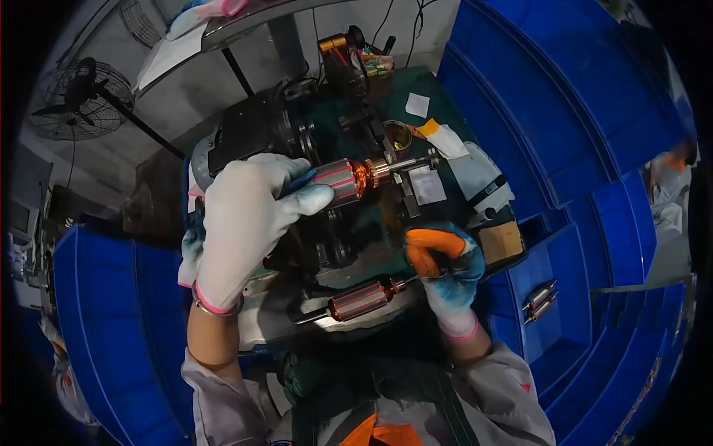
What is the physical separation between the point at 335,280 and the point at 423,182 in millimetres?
233

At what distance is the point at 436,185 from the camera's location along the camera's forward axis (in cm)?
39.0

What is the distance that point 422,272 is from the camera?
19.3 centimetres

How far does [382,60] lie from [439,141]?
20.2cm

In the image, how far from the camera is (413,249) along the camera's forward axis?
0.193 metres

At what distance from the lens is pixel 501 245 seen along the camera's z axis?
1.243 ft

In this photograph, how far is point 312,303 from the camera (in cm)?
38.7

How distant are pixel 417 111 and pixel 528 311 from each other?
2.315 ft

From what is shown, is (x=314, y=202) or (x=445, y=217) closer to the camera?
(x=314, y=202)

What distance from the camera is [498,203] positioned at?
0.406 m

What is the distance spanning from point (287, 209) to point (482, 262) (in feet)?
0.593

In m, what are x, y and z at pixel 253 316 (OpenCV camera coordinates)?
(-0.202, 0.186, 0.373)

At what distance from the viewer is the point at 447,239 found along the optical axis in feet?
0.609

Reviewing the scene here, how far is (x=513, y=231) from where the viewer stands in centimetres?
38.3

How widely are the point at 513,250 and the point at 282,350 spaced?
1.629ft

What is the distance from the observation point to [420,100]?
0.475m

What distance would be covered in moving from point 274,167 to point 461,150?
0.389 metres

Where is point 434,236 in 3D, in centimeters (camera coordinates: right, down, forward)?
(6.4, 1.5, 18.8)

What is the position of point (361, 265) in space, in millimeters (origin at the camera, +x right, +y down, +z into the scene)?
(4, 79, 389)
